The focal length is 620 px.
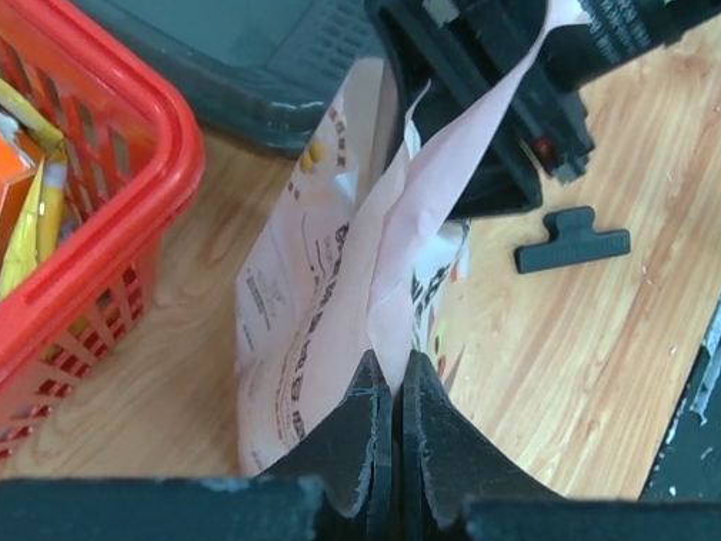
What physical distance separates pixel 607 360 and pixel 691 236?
0.14 metres

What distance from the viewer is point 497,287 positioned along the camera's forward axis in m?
0.46

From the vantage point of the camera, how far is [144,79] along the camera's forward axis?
195 mm

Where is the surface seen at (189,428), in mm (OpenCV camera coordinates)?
(-110, 102, 402)

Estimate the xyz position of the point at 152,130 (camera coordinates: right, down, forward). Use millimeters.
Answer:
(-64, -43, 197)

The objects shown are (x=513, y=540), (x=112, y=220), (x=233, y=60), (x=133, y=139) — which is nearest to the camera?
(x=513, y=540)

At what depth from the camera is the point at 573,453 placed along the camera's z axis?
1.456ft

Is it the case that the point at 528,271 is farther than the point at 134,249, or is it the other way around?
the point at 528,271

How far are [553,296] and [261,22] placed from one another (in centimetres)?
30.3

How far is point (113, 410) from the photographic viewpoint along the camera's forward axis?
397mm

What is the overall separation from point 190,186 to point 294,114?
0.640 ft

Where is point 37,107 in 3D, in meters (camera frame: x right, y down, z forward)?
(-0.129, -0.065, 0.258)

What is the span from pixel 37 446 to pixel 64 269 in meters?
0.26

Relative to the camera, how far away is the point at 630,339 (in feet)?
1.56

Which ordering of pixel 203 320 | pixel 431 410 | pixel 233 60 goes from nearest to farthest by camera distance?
pixel 431 410, pixel 203 320, pixel 233 60

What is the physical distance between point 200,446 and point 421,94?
0.29 m

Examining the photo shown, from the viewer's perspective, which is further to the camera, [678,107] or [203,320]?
[678,107]

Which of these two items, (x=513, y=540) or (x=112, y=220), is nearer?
(x=513, y=540)

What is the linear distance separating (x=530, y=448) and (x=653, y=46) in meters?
0.32

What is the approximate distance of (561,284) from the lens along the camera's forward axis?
0.47 m

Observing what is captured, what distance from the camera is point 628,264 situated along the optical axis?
1.606ft

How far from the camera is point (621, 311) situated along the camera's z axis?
0.48m

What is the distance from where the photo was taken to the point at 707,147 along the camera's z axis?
0.53 metres
